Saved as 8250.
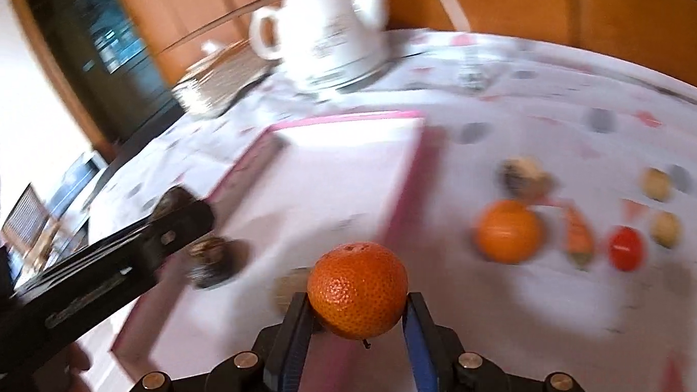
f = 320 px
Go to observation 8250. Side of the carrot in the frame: right.
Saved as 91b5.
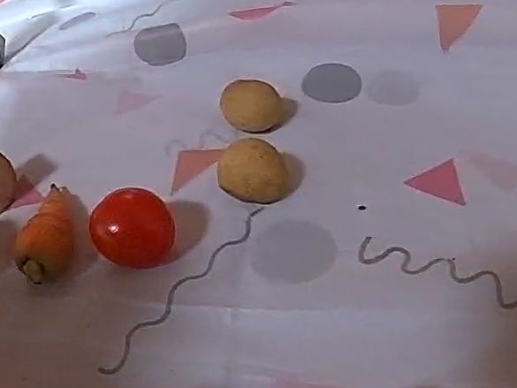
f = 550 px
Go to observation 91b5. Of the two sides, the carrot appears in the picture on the left.
